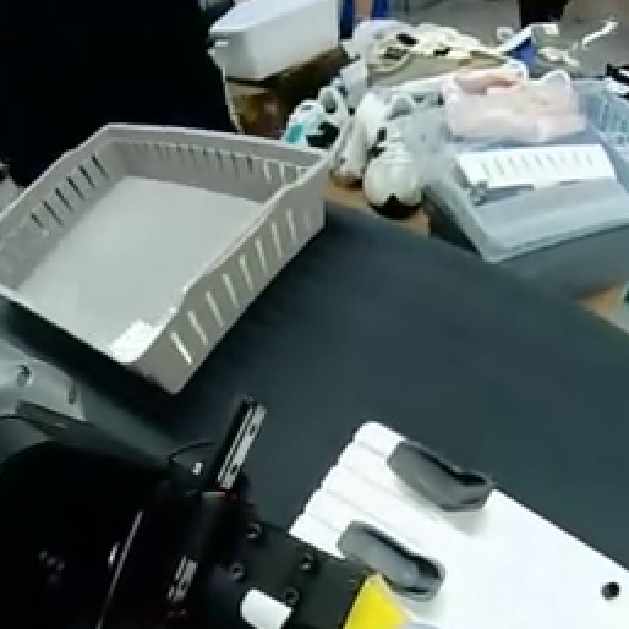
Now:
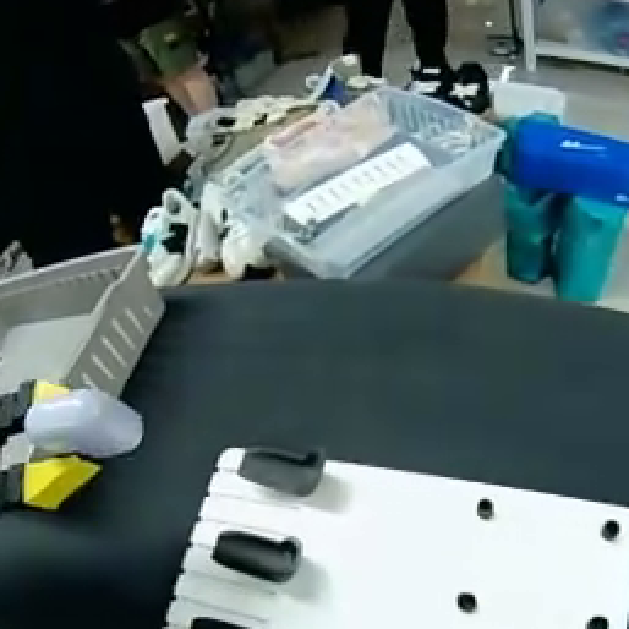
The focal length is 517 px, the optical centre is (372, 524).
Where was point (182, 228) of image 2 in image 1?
[332, 130]
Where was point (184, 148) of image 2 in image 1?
[343, 46]
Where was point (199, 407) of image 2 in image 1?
[343, 356]
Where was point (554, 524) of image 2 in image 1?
out of view
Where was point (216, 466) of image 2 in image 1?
[355, 436]
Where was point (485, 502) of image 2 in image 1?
[614, 585]
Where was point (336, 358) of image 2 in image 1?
[507, 367]
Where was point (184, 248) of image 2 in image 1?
[328, 151]
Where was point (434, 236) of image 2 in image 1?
[597, 251]
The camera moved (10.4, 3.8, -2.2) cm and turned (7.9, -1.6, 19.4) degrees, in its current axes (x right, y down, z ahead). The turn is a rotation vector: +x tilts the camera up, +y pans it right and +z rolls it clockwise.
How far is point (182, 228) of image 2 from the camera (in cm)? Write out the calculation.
In image 1: (332, 130)
Lens distortion: too large to triangulate
Depth by eye ≈ 82.1 cm
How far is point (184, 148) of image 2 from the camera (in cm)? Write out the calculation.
In image 1: (343, 46)
Lens distortion: too large to triangulate
Depth by eye ≈ 126.7 cm
